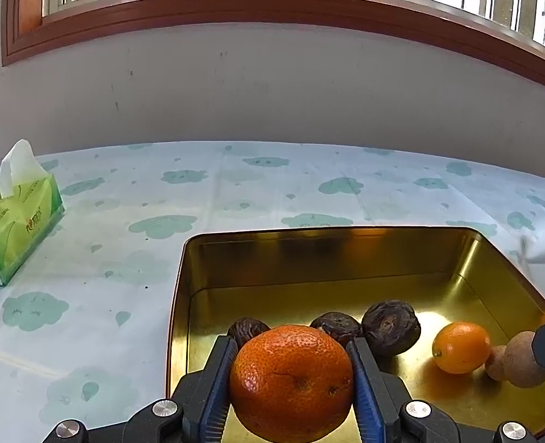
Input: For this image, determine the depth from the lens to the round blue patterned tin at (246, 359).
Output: Not in this picture
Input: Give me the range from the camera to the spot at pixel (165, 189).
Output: 15.7 inches
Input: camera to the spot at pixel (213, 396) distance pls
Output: 3.2 inches
